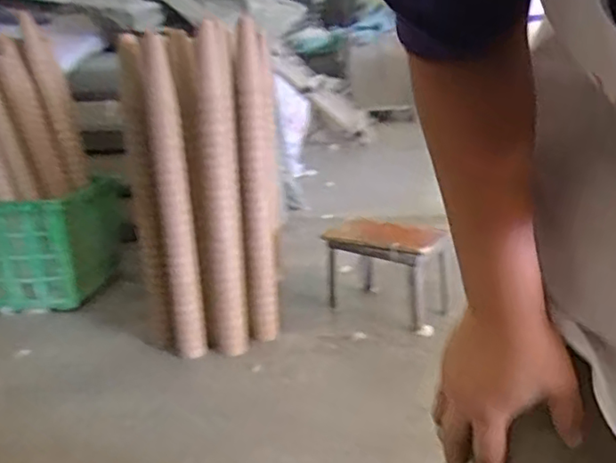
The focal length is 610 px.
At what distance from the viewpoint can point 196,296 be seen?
1536 millimetres

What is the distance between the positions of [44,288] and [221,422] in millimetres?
868

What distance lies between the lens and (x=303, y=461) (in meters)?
1.159

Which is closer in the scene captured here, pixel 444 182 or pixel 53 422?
pixel 444 182

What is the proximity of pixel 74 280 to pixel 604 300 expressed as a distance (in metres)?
1.704

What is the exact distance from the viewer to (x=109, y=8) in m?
2.313

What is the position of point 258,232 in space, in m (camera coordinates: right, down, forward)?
(-0.125, 0.003, 1.553)

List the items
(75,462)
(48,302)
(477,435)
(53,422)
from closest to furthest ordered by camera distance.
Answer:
(477,435)
(75,462)
(53,422)
(48,302)

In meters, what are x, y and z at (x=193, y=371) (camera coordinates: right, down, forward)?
(-0.293, 0.359, 1.572)

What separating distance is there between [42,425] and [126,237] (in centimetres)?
81.8

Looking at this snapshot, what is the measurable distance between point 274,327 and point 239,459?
0.518 meters

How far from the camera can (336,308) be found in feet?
5.953

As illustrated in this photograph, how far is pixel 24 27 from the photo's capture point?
1818 mm

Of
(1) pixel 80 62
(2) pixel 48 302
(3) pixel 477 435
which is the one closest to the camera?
(3) pixel 477 435

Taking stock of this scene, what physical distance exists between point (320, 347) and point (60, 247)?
2.586 ft

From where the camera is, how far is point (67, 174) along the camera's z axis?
1932mm

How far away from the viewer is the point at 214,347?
163.4 centimetres

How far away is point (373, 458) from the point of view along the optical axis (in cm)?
115.7

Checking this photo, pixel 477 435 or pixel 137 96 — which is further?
pixel 137 96

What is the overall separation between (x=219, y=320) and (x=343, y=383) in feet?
1.286

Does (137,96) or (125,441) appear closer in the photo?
(125,441)

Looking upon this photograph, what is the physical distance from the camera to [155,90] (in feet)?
4.478

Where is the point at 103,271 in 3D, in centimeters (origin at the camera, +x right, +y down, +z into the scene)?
(-64.5, 12.5, 193.8)
